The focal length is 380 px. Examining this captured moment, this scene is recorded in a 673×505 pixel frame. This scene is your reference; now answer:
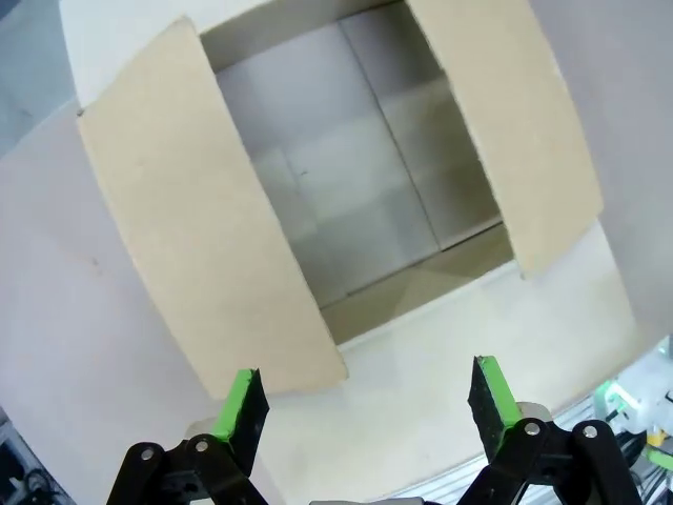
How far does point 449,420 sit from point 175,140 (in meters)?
0.276

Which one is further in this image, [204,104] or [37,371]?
[37,371]

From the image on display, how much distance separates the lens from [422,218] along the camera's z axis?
1.185 ft

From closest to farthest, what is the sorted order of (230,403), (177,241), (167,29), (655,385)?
(230,403), (167,29), (177,241), (655,385)

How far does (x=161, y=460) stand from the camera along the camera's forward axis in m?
0.086

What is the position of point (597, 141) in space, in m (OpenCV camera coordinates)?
(0.307, -0.137, 0.360)

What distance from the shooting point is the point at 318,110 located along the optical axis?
333 millimetres

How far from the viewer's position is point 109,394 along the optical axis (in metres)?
0.381

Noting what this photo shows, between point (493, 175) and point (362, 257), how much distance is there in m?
0.174

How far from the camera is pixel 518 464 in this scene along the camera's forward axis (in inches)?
3.07

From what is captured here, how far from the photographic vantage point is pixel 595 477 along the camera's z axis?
0.069 m

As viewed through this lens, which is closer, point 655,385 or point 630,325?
point 630,325

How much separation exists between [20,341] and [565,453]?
1.788ft

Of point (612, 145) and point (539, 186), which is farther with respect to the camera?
point (612, 145)

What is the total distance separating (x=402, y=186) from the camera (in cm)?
35.4

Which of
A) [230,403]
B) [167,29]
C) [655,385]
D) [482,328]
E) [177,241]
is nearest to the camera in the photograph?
[230,403]

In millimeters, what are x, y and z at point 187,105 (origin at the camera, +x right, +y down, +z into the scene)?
(-85, -87, 194)

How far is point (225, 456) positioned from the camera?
89mm

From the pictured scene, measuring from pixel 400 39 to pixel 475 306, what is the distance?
0.837ft

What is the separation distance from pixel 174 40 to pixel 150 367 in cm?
33.4

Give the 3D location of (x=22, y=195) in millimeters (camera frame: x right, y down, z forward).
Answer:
(-357, -72, 325)

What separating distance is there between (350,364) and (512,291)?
0.450 feet

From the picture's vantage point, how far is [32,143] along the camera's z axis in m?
0.314
